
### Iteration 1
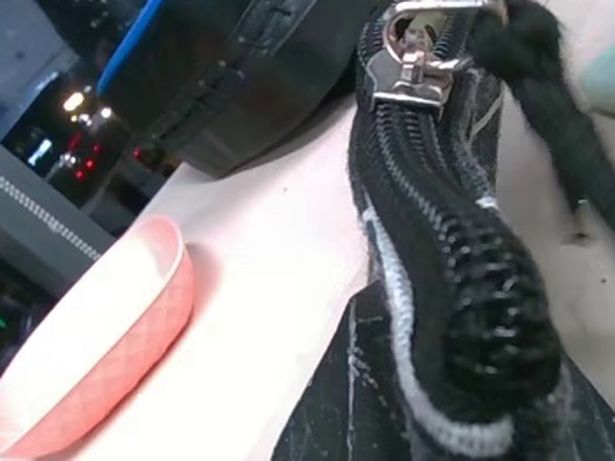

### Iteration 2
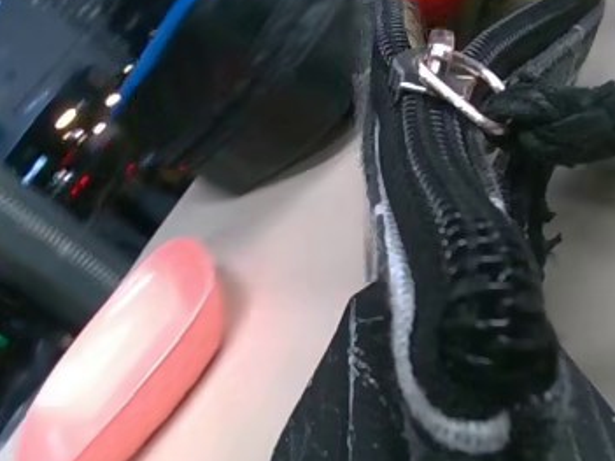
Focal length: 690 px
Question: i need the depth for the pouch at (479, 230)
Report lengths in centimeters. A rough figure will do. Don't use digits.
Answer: Six centimetres.

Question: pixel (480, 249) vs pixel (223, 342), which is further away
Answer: Pixel (223, 342).

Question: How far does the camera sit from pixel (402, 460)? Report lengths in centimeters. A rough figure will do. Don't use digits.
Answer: Six centimetres.

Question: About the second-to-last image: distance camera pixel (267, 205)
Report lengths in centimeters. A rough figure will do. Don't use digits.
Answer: Forty-three centimetres.

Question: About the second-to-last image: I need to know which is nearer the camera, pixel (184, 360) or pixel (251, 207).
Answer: Pixel (184, 360).

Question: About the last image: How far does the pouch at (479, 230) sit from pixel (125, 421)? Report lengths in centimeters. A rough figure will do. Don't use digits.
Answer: Thirty-one centimetres.

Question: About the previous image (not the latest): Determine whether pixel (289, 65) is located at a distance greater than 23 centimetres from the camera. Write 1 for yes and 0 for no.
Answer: 1

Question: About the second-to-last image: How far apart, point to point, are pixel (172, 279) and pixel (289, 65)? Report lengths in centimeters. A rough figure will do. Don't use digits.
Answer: Fourteen centimetres.

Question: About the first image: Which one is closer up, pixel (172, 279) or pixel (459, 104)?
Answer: Pixel (459, 104).

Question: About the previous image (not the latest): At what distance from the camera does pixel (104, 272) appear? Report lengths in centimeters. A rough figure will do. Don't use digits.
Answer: Forty-six centimetres.

